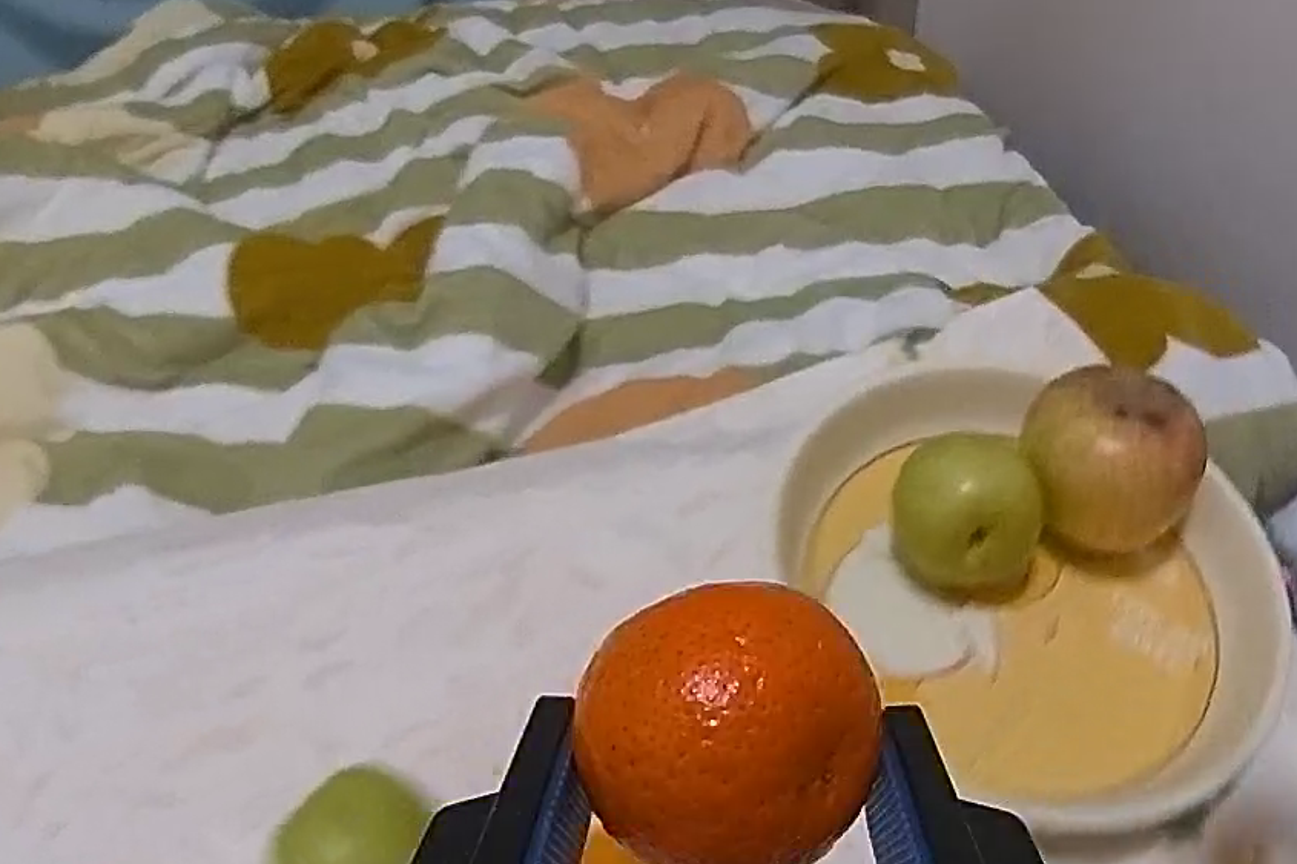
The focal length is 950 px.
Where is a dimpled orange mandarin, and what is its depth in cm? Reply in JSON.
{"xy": [725, 708], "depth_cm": 9.7}
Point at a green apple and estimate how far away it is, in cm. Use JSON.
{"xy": [964, 493], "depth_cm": 30.8}
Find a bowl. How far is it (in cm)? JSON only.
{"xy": [904, 408], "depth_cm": 37.2}
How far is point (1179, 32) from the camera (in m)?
0.84
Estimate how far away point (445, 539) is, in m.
0.34
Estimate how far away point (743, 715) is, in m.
0.10
